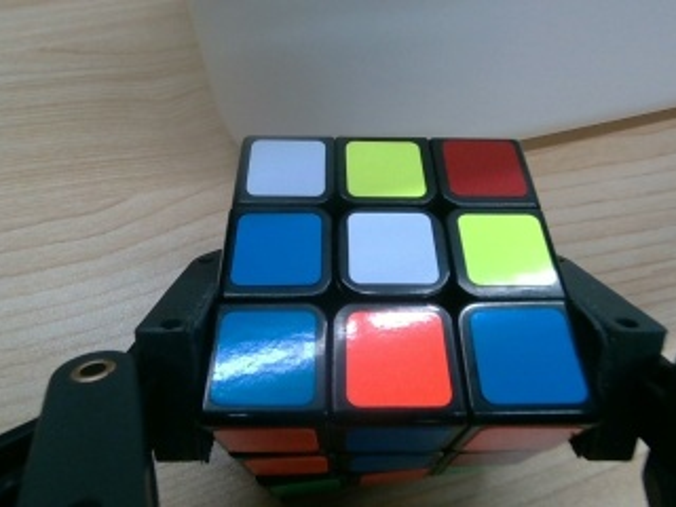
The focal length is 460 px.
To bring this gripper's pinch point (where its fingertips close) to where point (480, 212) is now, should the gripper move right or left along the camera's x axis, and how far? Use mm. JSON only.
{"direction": "right", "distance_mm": 19}

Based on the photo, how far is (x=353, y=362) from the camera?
7.0cm

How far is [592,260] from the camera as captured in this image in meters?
0.148

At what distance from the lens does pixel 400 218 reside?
0.087 m

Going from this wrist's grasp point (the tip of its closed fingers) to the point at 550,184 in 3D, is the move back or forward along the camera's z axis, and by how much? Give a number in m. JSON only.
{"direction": "forward", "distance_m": 0.051}

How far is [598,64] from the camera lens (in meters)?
0.140

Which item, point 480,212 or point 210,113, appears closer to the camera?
point 480,212

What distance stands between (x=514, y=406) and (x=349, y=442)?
0.025 meters

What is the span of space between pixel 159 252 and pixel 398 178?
3.44 inches

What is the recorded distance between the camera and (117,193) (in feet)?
0.512

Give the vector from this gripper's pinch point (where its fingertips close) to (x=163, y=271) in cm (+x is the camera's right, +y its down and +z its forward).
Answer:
(-6.1, -0.2, 2.7)

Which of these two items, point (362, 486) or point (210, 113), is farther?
point (210, 113)

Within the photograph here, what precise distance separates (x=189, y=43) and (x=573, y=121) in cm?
16.1

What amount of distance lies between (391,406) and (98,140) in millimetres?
156

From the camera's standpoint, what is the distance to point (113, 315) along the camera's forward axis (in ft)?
0.434

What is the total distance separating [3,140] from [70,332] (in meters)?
0.090

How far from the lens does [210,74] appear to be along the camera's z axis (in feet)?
0.433

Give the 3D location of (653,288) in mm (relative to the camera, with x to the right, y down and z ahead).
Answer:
(98, 11, 143)

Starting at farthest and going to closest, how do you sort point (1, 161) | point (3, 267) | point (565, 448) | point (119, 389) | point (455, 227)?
point (1, 161), point (3, 267), point (565, 448), point (455, 227), point (119, 389)

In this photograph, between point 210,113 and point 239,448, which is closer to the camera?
point 239,448

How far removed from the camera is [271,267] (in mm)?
80

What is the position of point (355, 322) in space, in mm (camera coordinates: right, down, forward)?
(3, 11, 74)

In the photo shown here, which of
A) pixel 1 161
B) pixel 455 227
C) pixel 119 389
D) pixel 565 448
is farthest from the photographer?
pixel 1 161

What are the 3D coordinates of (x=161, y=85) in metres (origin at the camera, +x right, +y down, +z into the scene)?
(-0.073, -0.069, 0.187)

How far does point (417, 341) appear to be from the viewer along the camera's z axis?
7.2 cm

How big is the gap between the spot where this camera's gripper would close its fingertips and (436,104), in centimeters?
6.0
